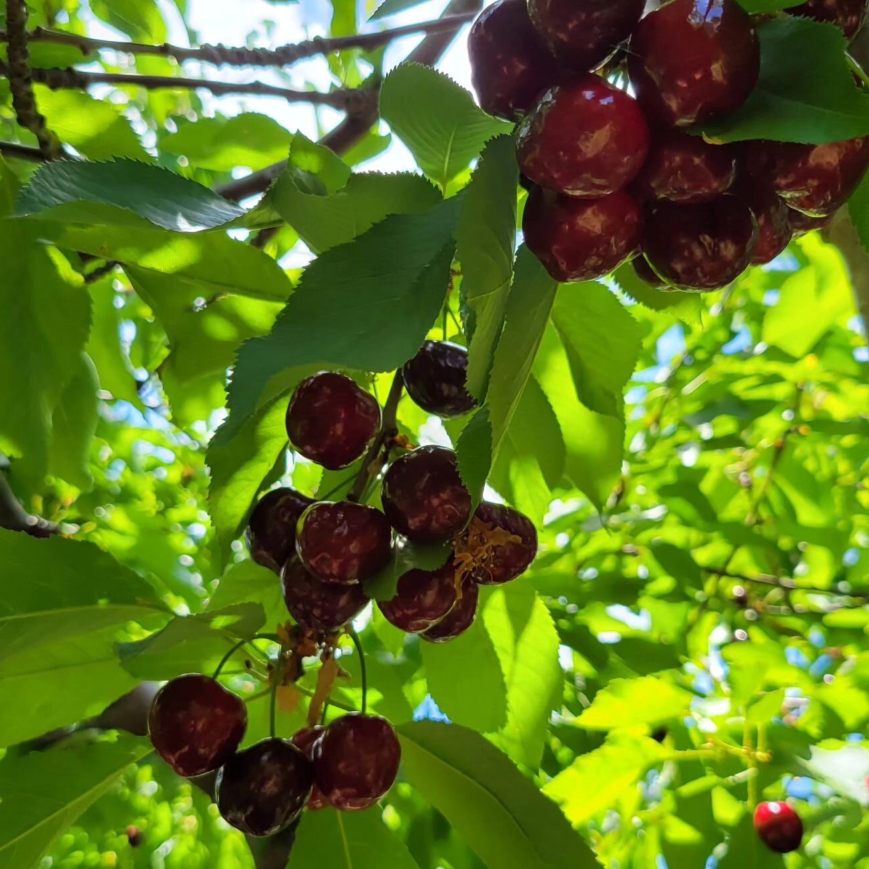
Can you measure the dark red cherry seen at x=583, y=138 to the cluster of cherries seen at x=337, y=594?
1. 23.2 cm
2. 13.7 cm
Answer:
2
Roughly how much farther back than the green leaf seen at x=802, y=91 is the cluster of cherries seen at x=337, y=594?
1. 21.2 cm
2. 9.0 cm
3. 13.8 cm
Answer:
2
Guess how far the dark red cherry seen at x=583, y=138 is from the lens.
1. 47.5 cm
2. 95.0 cm
3. 23.8 cm
4. 11.9 cm
Answer:
3
what depth is the spot at x=412, y=742 at
1. 36.3 cm
2. 12.2 cm
3. 21.1 cm
Answer:
1
